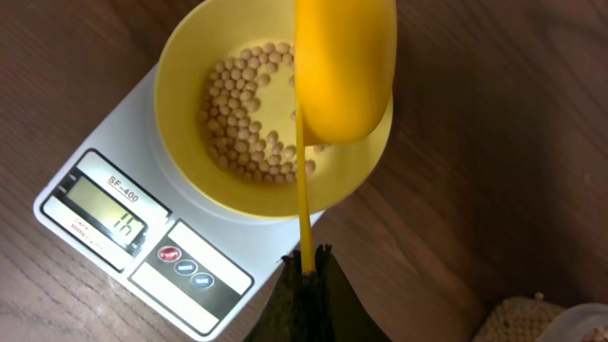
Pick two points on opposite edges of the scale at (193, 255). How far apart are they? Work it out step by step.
Physical size ≈ 15.1 cm
Opposite edges: (88, 136), (260, 287)
Size in pixels = √((260 - 88)² + (287 - 136)²) = 229 px
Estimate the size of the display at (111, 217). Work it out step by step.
Physical size ≈ 5.1 cm
Opposite edges: (73, 186), (135, 237)
Size in pixels = √((135 - 73)² + (237 - 186)²) = 80 px
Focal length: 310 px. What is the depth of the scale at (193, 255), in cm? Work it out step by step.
Depth = focal length × physical size / size in pixels = 310 × 15.1 / 229 = 20.4 cm
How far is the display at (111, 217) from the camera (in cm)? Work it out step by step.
Depth = focal length × physical size / size in pixels = 310 × 5.1 / 80 = 19.8 cm
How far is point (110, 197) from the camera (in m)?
0.201
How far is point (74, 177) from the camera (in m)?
0.199
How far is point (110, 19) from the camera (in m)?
0.221
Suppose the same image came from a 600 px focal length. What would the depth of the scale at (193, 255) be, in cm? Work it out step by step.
Depth = focal length × physical size / size in pixels = 600 × 15.1 / 229 = 39.6 cm
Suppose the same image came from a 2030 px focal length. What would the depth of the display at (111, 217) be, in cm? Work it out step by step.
Depth = focal length × physical size / size in pixels = 2030 × 5.1 / 80 = 129.4 cm
